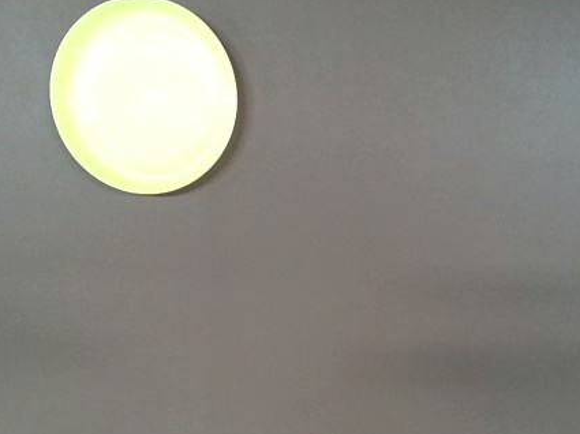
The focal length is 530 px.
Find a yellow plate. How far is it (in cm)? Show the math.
Location: (142, 81)
Edges: (51, 94), (236, 94)
Apparent span = 236 - 51 = 185 px
True span ≈ 18.4 cm
Distance = focal length * true span / apparent span = 530 * 18.4 / 185 = 52.7 cm
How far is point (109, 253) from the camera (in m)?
0.57
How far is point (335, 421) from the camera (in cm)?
60.0
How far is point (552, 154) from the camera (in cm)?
52.7
